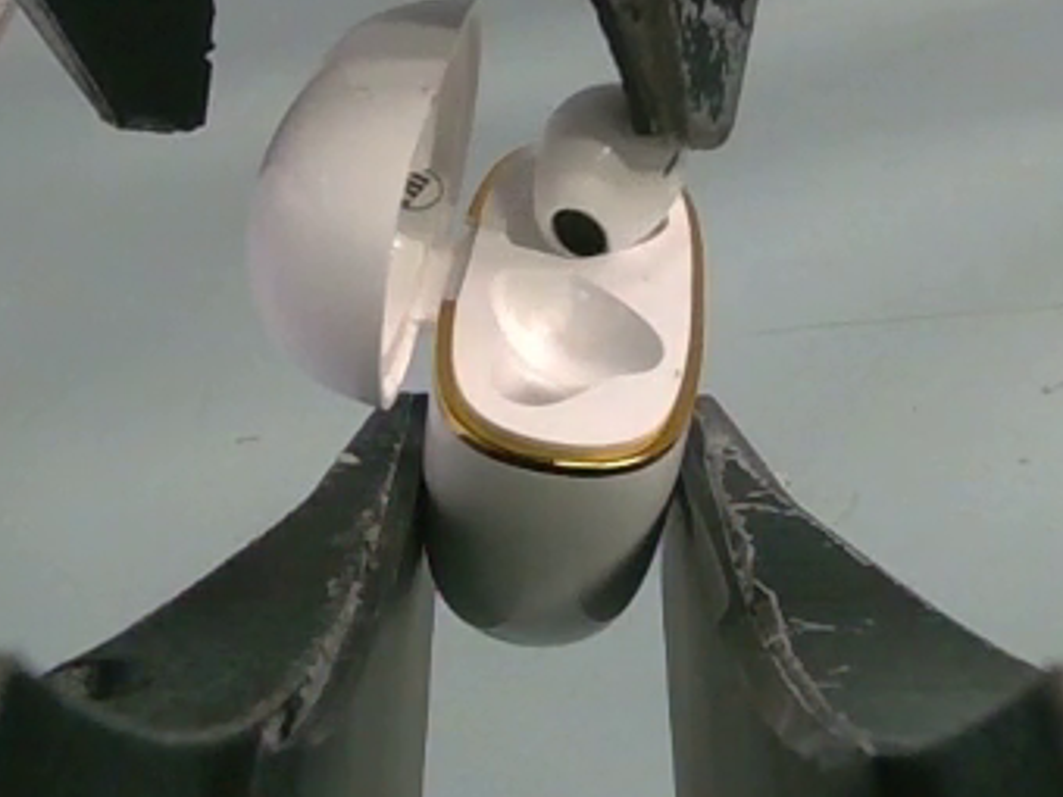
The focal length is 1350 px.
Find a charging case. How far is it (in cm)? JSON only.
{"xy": [389, 264], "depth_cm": 10.3}
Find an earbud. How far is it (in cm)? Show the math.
Pixel: (601, 164)
Edges: (533, 171), (680, 171)
Size in pixels = 680 - 533 = 147 px
Actual size ≈ 1.4 cm
Depth = focal length * actual size / size in pixels = 1350 * 1.4 / 147 = 12.9 cm
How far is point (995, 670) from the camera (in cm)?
7.8
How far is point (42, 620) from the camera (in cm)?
47.7
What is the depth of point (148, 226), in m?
0.586
